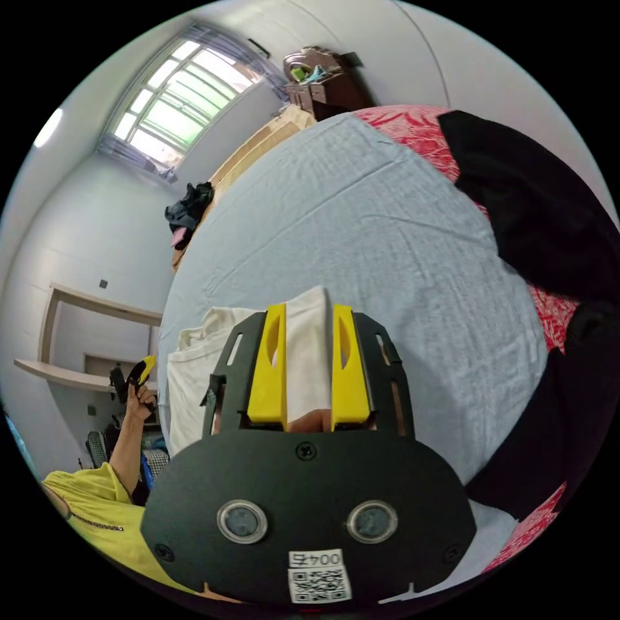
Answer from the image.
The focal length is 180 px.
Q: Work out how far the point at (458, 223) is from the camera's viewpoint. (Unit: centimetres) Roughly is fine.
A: Looks like 18cm.
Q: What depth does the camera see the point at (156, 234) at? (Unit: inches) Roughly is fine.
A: Approximately 95in.
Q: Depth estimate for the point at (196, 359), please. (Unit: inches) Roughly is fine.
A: Estimated at 17in.
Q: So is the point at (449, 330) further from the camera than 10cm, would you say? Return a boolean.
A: True
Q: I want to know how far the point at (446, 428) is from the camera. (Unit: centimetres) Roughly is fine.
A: The point at (446, 428) sits about 14cm away.
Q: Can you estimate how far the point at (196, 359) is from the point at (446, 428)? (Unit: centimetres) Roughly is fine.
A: Estimated: 56cm.
